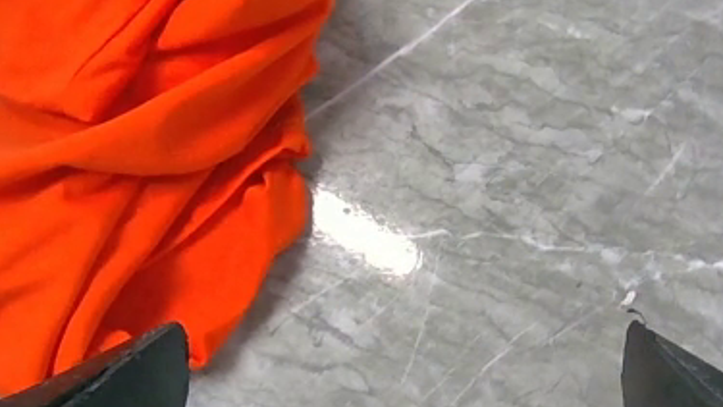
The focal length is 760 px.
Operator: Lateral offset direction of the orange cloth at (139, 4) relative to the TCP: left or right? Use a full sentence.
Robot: Measured against the claw, the orange cloth at (139, 4) lies left.
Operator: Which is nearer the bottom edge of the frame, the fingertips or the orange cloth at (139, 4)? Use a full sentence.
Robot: The fingertips are nearer the bottom of the frame than the orange cloth at (139, 4).
